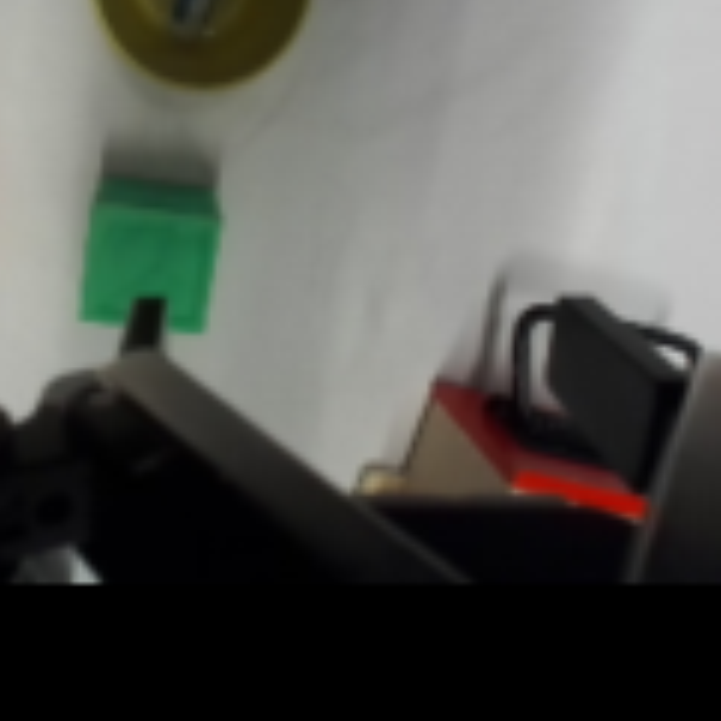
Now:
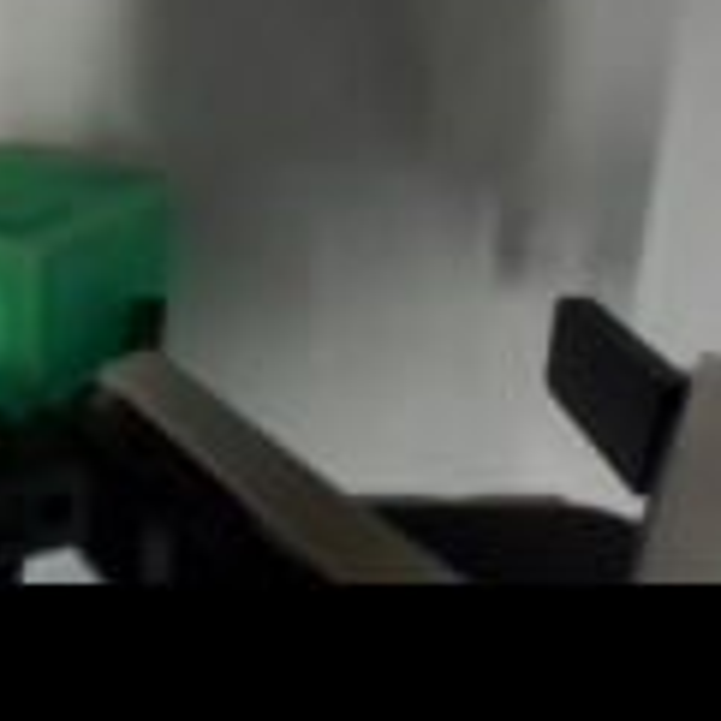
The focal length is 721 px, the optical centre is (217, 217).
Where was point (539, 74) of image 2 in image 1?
[241, 183]
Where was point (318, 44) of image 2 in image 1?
[136, 155]
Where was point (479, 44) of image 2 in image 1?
[213, 165]
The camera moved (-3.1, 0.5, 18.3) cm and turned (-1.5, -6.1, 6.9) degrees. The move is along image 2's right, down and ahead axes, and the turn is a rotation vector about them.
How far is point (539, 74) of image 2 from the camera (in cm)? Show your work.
Same point in image 1: (241, 183)
Lens distortion: small
Corrected for the turn = (241, 183) rotated by (1.5, 6.1, -6.9) degrees = (313, 156)
Parallax in x = 313 - 539 = -226 px
Pixels from centre = 313 - 217 = 96 px
Depth = (focal length × move right - pixels from centre × move ahead) / parallax = (721 × (-3.1) - 96 × 18.3) / (-226) = (-2235.1 - 1756.8) / (-226) = -3991.9 / (-226) = 17.7 cm
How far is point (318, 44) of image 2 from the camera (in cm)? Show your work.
Same point in image 1: (136, 155)
Lens distortion: small
Corrected for the turn = (136, 155) rotated by (1.5, 6.1, -6.9) degrees = (205, 142)
Parallax in x = 205 - 318 = -113 px
Pixels from centre = 205 - 217 = -12 px
Depth = (focal length × move right - pixels from centre × move ahead) / parallax = (721 × (-3.1) - (-12) × 18.3) / (-113) = (-2235.1 - (-219.6)) / (-113) = -2015.5 / (-113) = 17.8 cm
